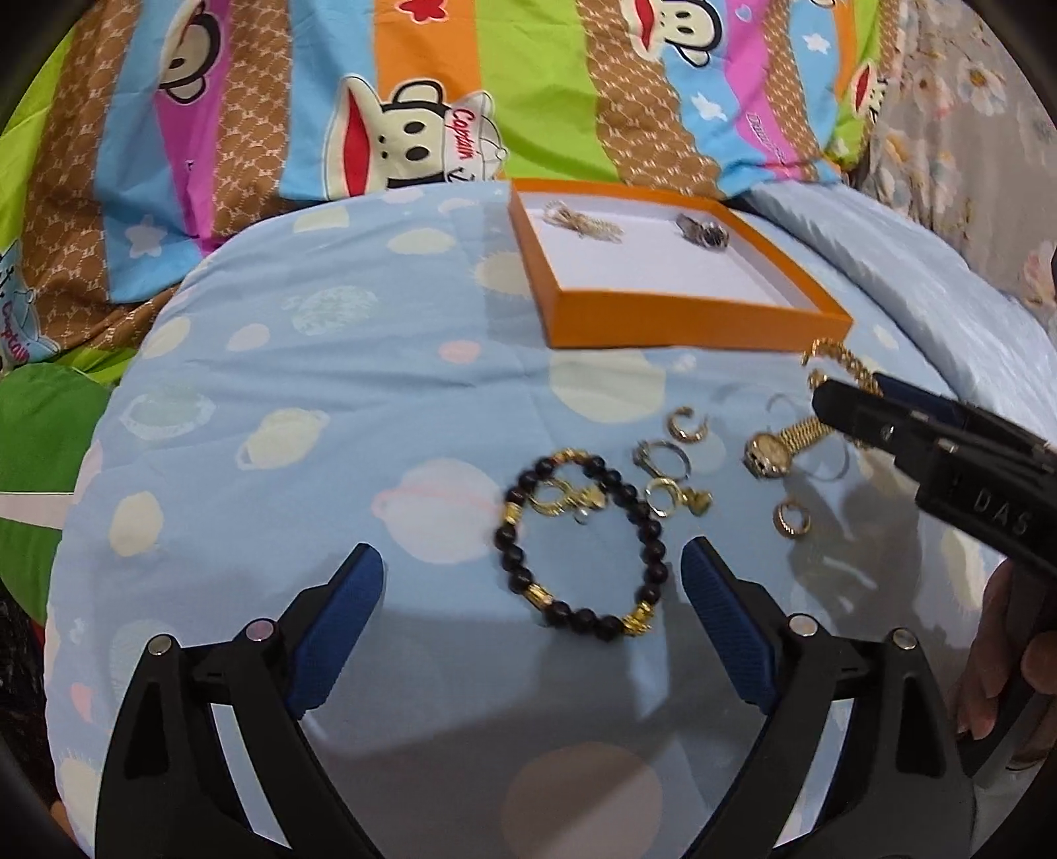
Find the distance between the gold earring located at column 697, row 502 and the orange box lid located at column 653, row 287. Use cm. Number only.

15.7

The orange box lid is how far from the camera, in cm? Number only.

24.4

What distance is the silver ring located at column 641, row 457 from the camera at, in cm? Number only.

15.5

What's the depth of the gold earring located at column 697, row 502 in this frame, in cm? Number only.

14.3

